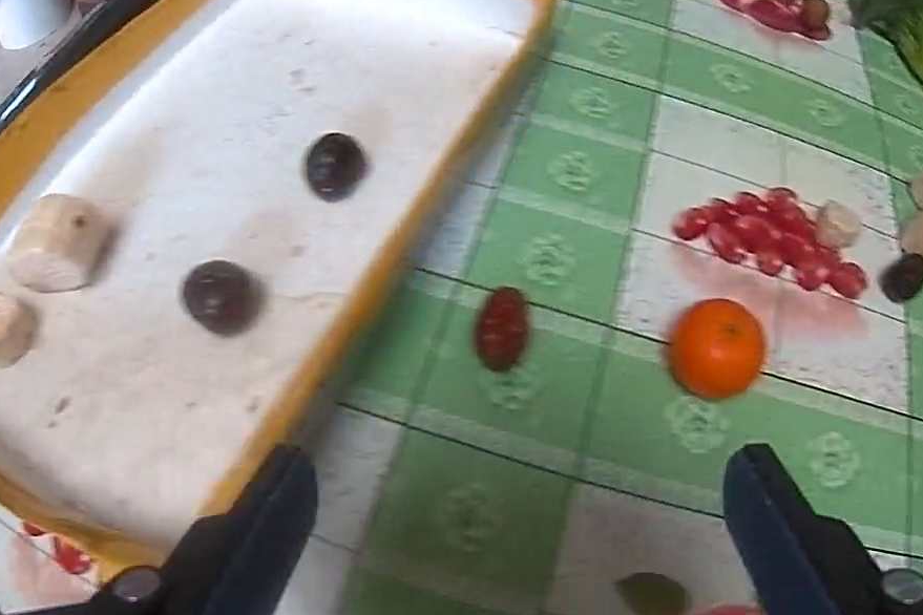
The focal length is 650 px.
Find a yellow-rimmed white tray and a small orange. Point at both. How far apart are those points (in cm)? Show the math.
Yellow-rimmed white tray: at (133, 422), depth ≈ 18.9 cm
Small orange: at (716, 346), depth ≈ 20.8 cm
Difference in the image plane ≈ 20.0 cm
Depth difference = 20.8 - 18.9 = 1.9 cm
Straight-line distance = √(difference in the image plane² + depth difference²) = √(20.0² + 1.9²) = 20.1 cm
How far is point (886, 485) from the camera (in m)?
0.21
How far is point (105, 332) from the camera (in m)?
0.21
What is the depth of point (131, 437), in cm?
18.7
